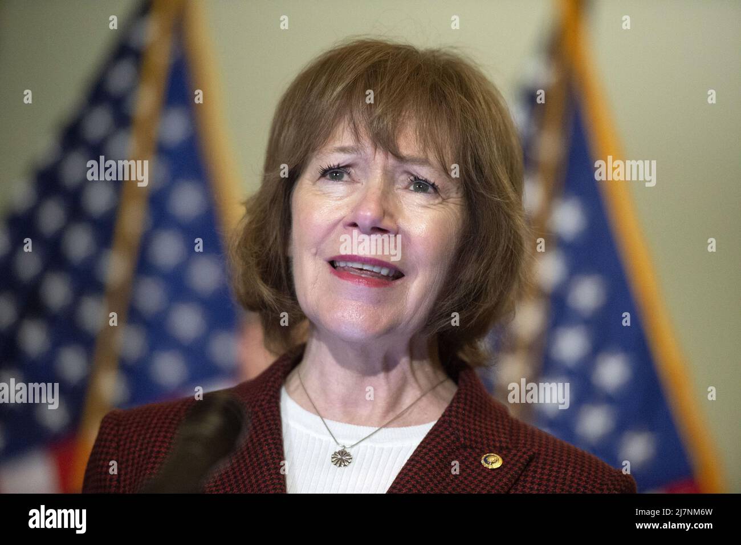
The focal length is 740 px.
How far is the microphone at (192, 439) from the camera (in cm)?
117.7
